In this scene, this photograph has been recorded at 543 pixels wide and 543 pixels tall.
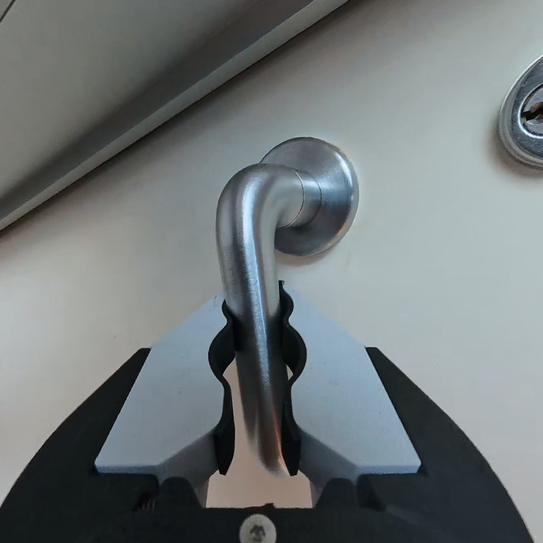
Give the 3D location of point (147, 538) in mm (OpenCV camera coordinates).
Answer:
(-19, 41, 43)

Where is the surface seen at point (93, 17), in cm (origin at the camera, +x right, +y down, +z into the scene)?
(-6.5, -9.0, 12.6)

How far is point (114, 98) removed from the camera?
17.4 centimetres

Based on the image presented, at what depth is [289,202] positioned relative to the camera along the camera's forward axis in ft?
0.384

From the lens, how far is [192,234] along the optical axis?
0.186 metres

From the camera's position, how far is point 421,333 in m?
0.139

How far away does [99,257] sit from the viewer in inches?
8.94

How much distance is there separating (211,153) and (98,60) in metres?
0.059

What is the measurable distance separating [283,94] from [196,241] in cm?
8.5

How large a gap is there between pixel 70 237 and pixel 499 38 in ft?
0.862

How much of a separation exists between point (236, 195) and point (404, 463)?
0.085 m

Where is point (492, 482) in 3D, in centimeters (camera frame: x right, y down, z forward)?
(4.2, 4.1, 5.8)

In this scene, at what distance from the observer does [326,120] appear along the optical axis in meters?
0.147

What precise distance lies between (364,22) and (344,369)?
0.132 m

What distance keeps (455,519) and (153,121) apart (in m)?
0.207

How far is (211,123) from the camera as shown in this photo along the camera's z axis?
0.173 meters

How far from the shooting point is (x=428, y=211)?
0.134m

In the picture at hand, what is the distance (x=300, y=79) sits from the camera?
0.150m
